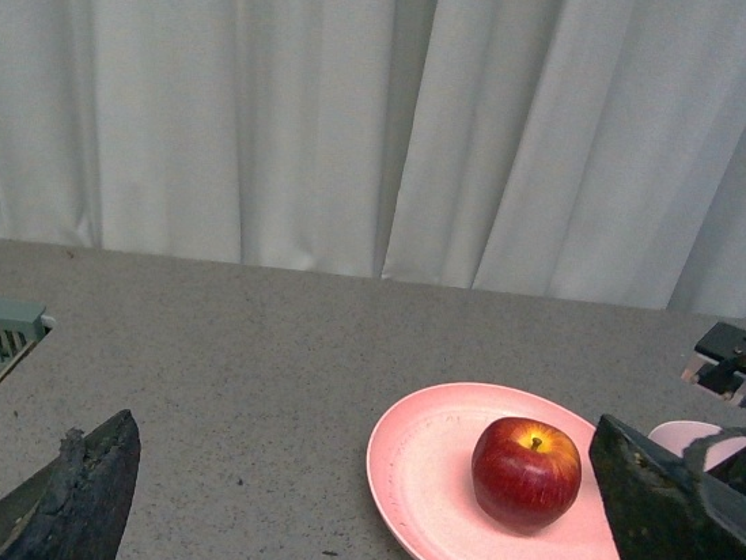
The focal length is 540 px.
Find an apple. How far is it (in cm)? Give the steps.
Position in the image: (526, 472)
Endpoints: (526, 417), (526, 532)
Size in the image = 532 - 417 = 115 px
True size ~ 8.4 cm
Distance from the camera = focal length * true size / size in the image = 540 * 8.4 / 115 = 39.4 cm
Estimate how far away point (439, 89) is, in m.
0.612
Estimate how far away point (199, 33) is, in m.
0.617
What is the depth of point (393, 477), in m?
0.451
